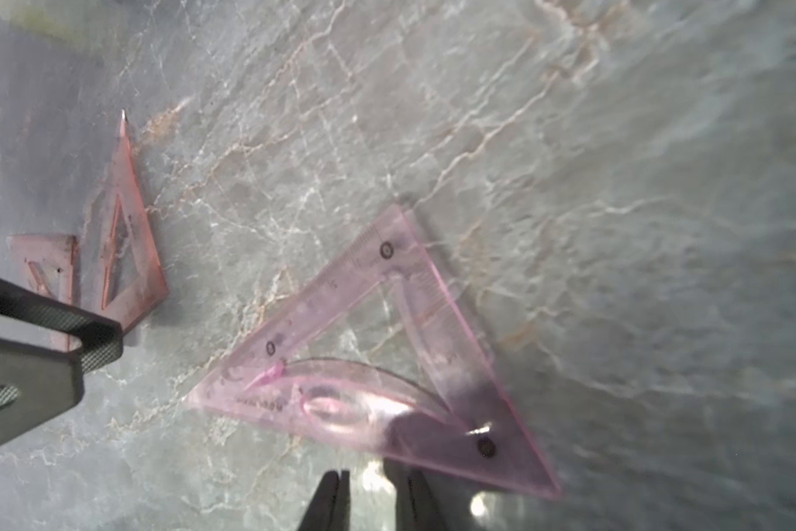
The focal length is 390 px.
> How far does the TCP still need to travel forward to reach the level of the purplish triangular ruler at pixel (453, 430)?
0.006 meters
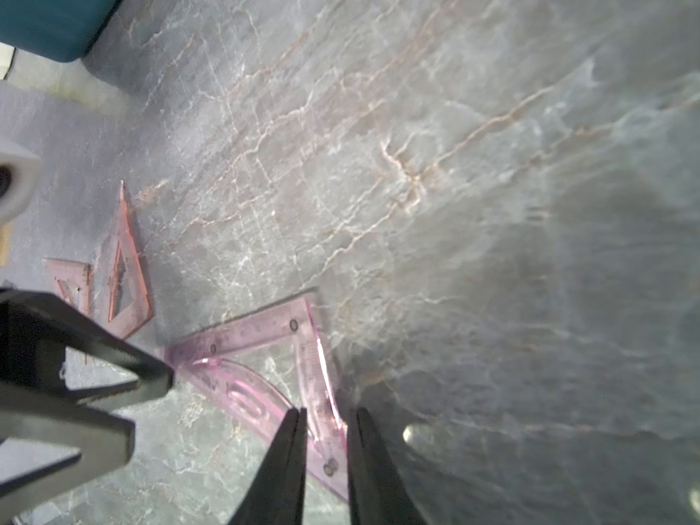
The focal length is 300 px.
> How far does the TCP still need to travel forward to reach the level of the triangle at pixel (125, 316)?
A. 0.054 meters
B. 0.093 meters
B
